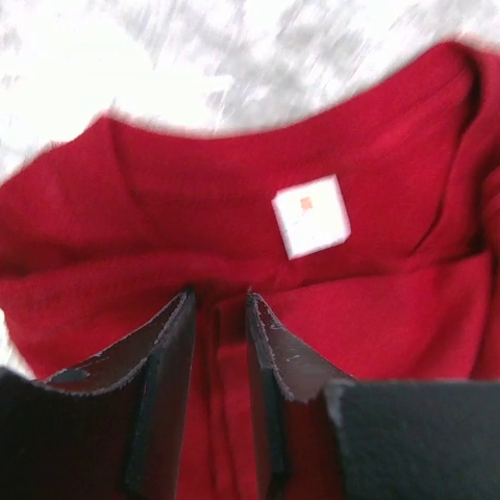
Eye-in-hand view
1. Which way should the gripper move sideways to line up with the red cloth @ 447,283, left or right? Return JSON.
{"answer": "right"}
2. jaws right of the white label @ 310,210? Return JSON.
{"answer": false}
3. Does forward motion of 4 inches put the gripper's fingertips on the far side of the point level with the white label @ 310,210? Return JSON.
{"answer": true}
